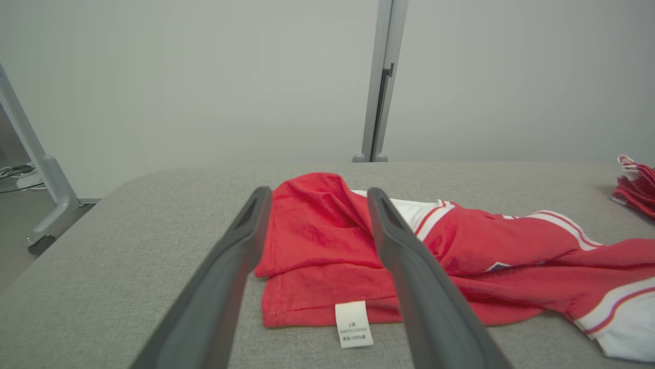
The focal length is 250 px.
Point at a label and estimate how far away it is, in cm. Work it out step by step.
Pixel: (353, 324)
Edges: (336, 328), (368, 322)
Apparent size = sqrt((368 - 336)^2 + (328 - 322)^2) = 33 px
Actual size ≈ 2.6 cm
Distance from the camera = focal length * actual size / apparent size = 250 * 2.6 / 33 = 19.7 cm
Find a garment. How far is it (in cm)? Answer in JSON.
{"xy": [317, 241], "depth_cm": 25.5}
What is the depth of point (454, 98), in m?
0.70
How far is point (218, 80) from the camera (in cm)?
64.8
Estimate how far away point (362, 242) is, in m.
0.25
